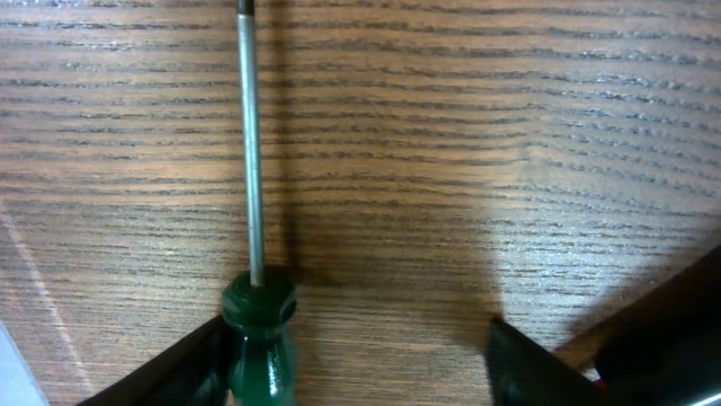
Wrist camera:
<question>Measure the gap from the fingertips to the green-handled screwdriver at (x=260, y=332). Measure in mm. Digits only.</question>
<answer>25</answer>
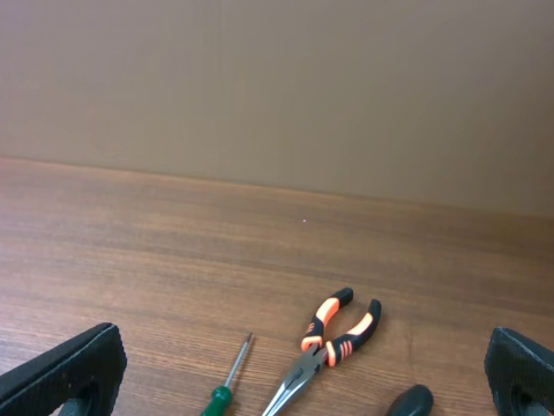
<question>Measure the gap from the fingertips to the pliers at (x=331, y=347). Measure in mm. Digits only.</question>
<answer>240</answer>
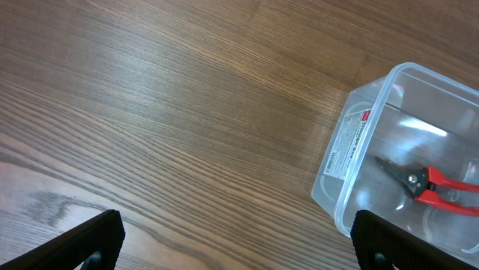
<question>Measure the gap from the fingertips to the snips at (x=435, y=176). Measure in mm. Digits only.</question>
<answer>351</answer>
